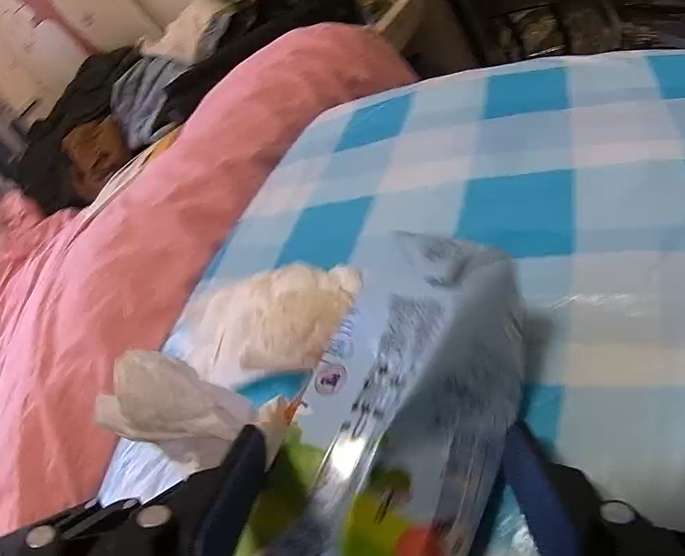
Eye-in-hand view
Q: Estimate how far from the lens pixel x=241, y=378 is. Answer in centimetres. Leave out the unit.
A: 20.3
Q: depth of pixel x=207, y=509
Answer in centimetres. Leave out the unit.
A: 7.4
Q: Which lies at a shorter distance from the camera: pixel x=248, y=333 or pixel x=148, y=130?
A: pixel x=248, y=333
